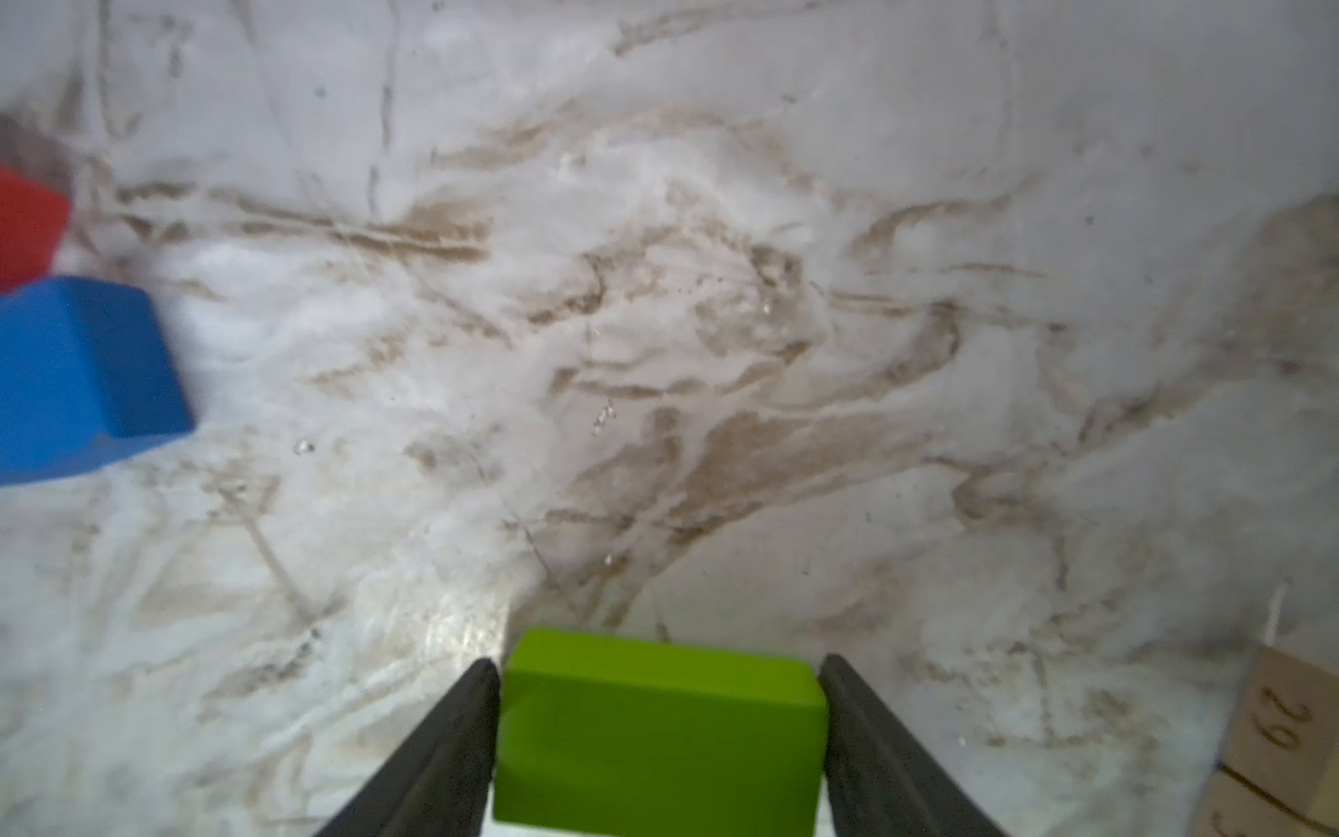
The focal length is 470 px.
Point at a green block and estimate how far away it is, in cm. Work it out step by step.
Position in the image: (653, 739)
Opposite edges: (499, 722), (823, 762)
Span in the image = √((823 − 499)² + (762 − 722)²) = 326 px
True span ≈ 5.8 cm
Distance = focal length × true span ÷ span in the image = 470 × 5.8 ÷ 326 = 8.4 cm
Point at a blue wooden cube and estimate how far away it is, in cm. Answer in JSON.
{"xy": [114, 388], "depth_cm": 8.8}
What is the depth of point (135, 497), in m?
0.101
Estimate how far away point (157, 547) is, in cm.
10.2
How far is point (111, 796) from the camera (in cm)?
10.4
